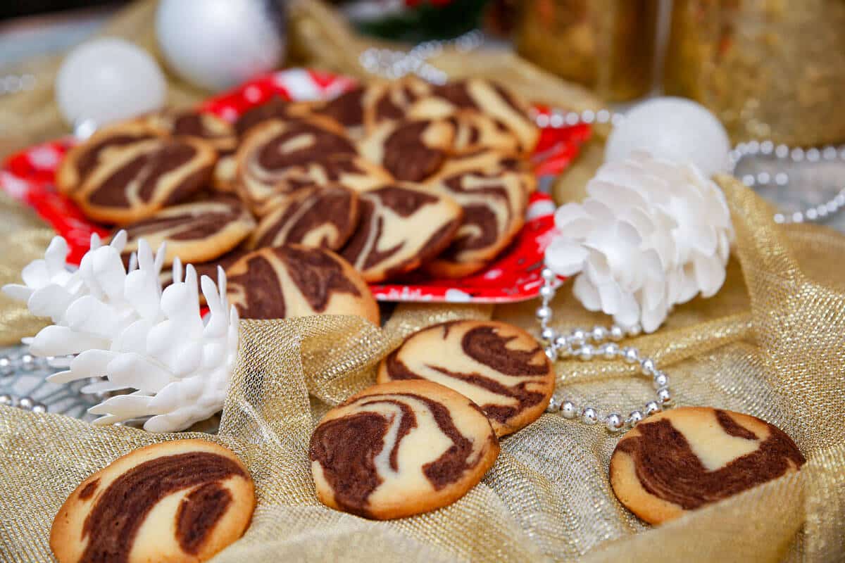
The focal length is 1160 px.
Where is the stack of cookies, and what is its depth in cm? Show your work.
Position in the image: (320, 190)
Edge pixels: (60, 190), (533, 180)
Span in pixels = sqrt((533 - 60)^2 + (190 - 180)^2) = 473 px
Real span: about 21.8 cm
Depth = focal length * real span / span in pixels = 1160 * 21.8 / 473 = 53.5 cm
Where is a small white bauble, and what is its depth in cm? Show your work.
Position in the image: (672, 134)
Edge pixels: (613, 127), (729, 141)
Span in pixels = sqrt((729 - 613)^2 + (141 - 127)^2) = 117 px
Real span: about 5.2 cm
Depth = focal length * real span / span in pixels = 1160 * 5.2 / 117 = 51.6 cm
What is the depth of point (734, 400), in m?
0.425
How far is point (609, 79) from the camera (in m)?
0.658
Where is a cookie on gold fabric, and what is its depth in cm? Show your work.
Position in the image: (696, 461)
Edge pixels: (610, 476), (794, 443)
Span in pixels = sqrt((794 - 610)^2 + (476 - 443)^2) = 187 px
Real span: about 6.2 cm
Depth = focal length * real span / span in pixels = 1160 * 6.2 / 187 = 38.5 cm
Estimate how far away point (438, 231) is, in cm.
48.0
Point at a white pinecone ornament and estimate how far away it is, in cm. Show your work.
Position in the image: (643, 239)
Edge pixels: (559, 274), (727, 203)
Span in pixels = sqrt((727 - 559)^2 + (274 - 203)^2) = 182 px
Real span: about 7.0 cm
Depth = focal length * real span / span in pixels = 1160 * 7.0 / 182 = 44.6 cm
